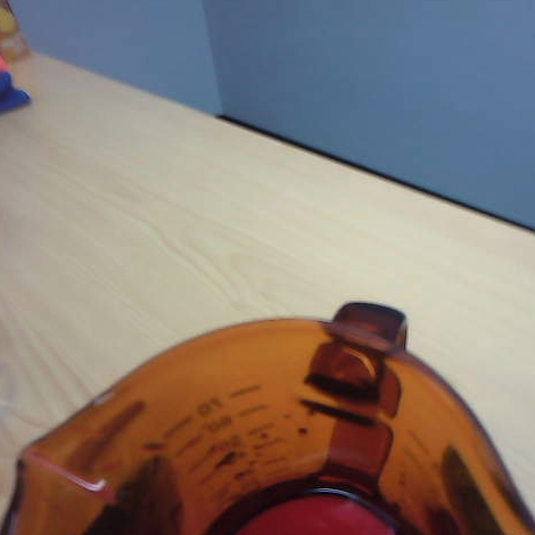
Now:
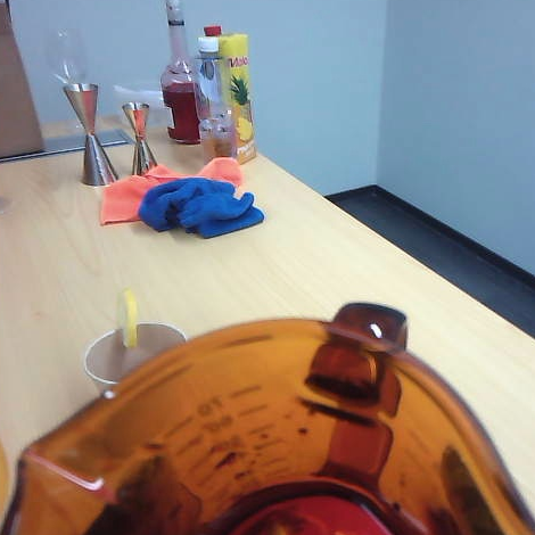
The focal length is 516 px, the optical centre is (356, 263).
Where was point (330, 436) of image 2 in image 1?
moved
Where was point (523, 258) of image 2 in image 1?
[371, 156]
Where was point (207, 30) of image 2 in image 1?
out of view
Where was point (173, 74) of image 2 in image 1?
out of view
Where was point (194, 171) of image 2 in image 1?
out of view
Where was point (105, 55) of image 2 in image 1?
out of view
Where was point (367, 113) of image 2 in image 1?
[193, 33]
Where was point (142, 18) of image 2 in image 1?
out of view
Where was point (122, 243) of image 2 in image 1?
out of view
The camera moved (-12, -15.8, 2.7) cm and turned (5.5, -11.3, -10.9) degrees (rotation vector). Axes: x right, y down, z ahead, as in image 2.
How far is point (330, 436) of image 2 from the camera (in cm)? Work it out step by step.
Same point in image 1: it moved, so can't triangulate
Estimated depth ≈ 8.8 cm
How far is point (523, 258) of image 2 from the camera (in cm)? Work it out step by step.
Same point in image 1: (371, 156)
Lens distortion: small
With the camera's turn undone = (371, 156) rotated by (-5.5, 11.3, 10.9) degrees = (489, 219)
Disparity in y = 219 - 258 = -39 px
Pixels from centre = 219 - 263 = -44 px
Depth = (focal length · move down - pixels from centre · move ahead) / disparity = (516 · (-15.8) - (-44) · 2.7) / (-39) = (-8152.8 - (-118.8)) / (-39) = -8034 / (-39) = 206.0 cm
